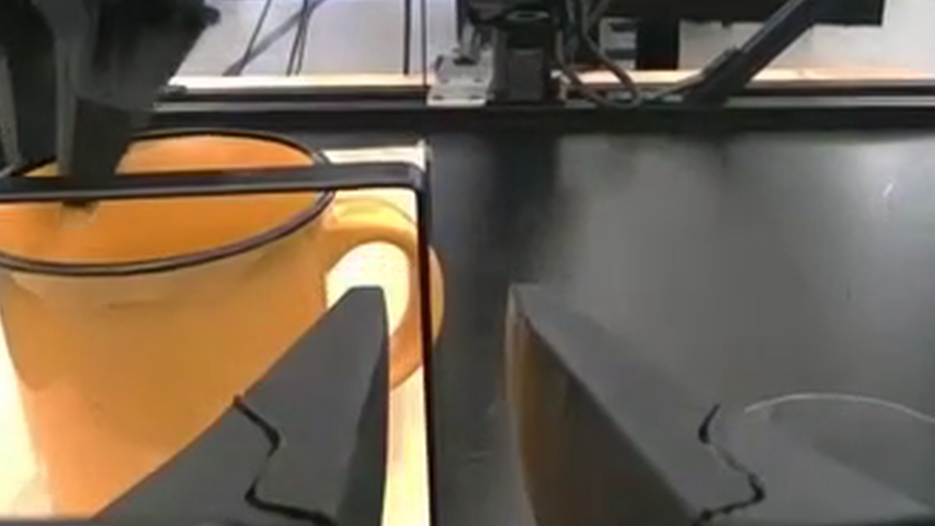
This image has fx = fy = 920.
Query: Sweeping across the image from its left edge, which of the handle at (362, 223) or the orange mug at (160, 291) would the gripper draw level with first?
Result: the orange mug
Query: From the camera's view, which side of the gripper is the orange mug at (160, 291) on, left or right?
Result: left
